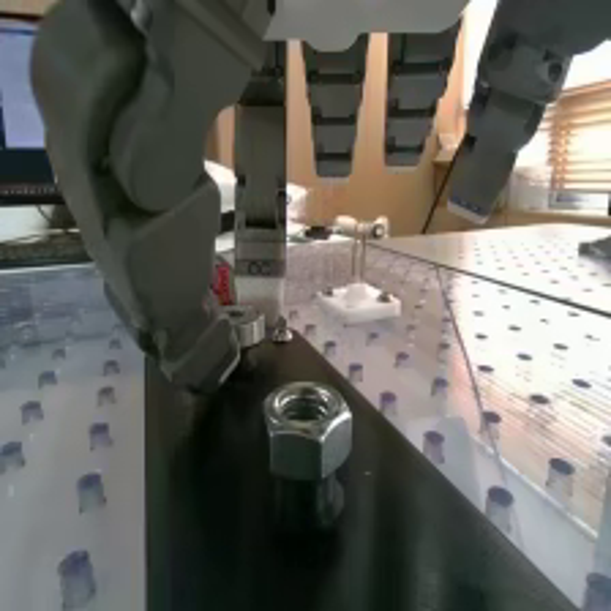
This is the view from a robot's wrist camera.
width of the hex nut located at (x=309, y=424) in scene - 18 millimetres
depth of the hex nut located at (x=309, y=424) - 77 millimetres
